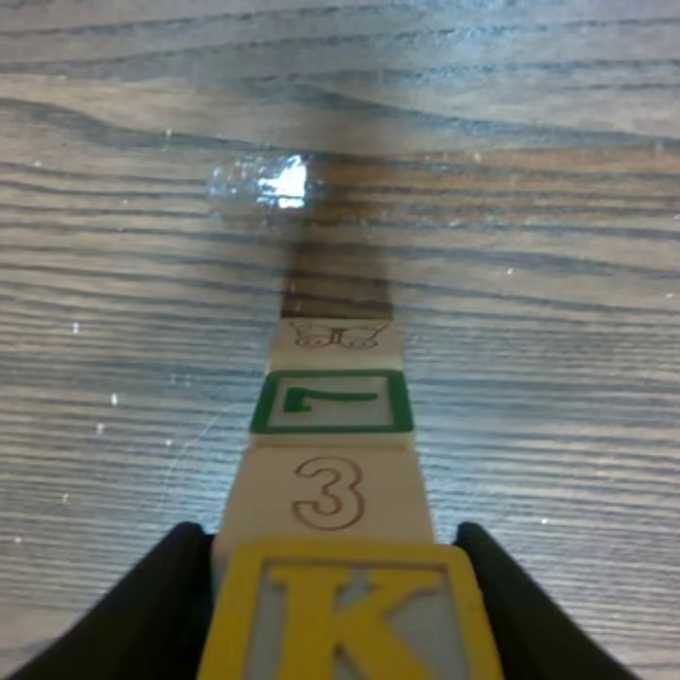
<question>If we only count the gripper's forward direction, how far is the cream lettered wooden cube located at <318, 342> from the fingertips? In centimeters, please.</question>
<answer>About 6.2 cm.</answer>
